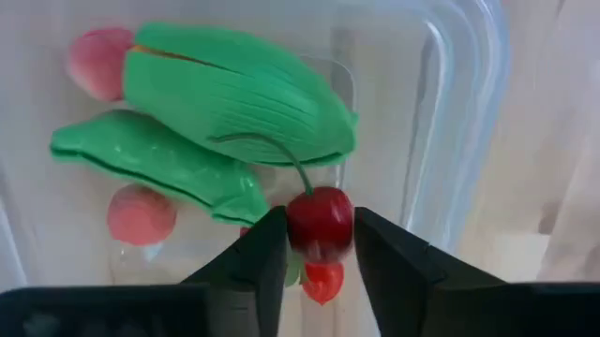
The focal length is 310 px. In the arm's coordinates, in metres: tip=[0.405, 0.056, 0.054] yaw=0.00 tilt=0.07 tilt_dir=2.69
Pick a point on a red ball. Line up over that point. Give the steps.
Red ball: pixel (320, 212)
Going straight down, the gripper lands at: (329, 221)
Error right in the picture ≈ -0.004 m
Error up in the picture ≈ 0.005 m
Picture right, in the arm's axes = (cos(yaw), sin(yaw)) = (cos(0.00), sin(0.00)) = (1.000, 0.000)
Picture up, in the arm's axes = (-sin(yaw), cos(yaw)) = (0.000, 1.000)
Move = error right × picture right + error up × picture up = -0.004 × (1.000, 0.000) + 0.005 × (0.000, 1.000) = (-0.004, 0.005) m
Goal = tip + move = (0.405, 0.056) + (-0.004, 0.005) = (0.401, 0.061) m
Distance to move = √((-0.004)² + 0.005²) = 0.006 m
Lined up already (within 0.02 m)? 0.006 < 0.02, so yes
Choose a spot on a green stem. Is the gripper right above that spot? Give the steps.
Green stem: pixel (247, 135)
Going straight down, the gripper lands at: (329, 221)
Error right in the picture ≈ -0.034 m
Error up in the picture ≈ 0.026 m
Picture right, in the arm's axes = (cos(yaw), sin(yaw)) = (cos(0.00), sin(0.00)) = (1.000, 0.000)
Picture up, in the arm's axes = (-sin(yaw), cos(yaw)) = (0.000, 1.000)
Move = error right × picture right + error up × picture up = -0.034 × (1.000, 0.000) + 0.026 × (0.000, 1.000) = (-0.034, 0.026) m
Goal = tip + move = (0.405, 0.056) + (-0.034, 0.026) = (0.371, 0.082) m
Distance to move = √((-0.034)² + 0.026²) = 0.043 m
Lined up (within 0.02 m)? 0.043 ≥ 0.02, so no
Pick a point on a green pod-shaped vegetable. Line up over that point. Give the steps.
Green pod-shaped vegetable: pixel (219, 83)
Going straight down, the gripper lands at: (329, 221)
Error right in the picture ≈ -0.042 m
Error up in the picture ≈ 0.046 m
Picture right, in the arm's axes = (cos(yaw), sin(yaw)) = (cos(0.00), sin(0.00)) = (1.000, 0.000)
Picture up, in the arm's axes = (-sin(yaw), cos(yaw)) = (0.000, 1.000)
Move = error right × picture right + error up × picture up = -0.042 × (1.000, 0.000) + 0.046 × (0.000, 1.000) = (-0.042, 0.046) m
Goal = tip + move = (0.405, 0.056) + (-0.042, 0.046) = (0.363, 0.102) m
Distance to move = √((-0.042)² + 0.046²) = 0.062 m
Lined up already (within 0.02 m)? 0.062 ≥ 0.02, so no
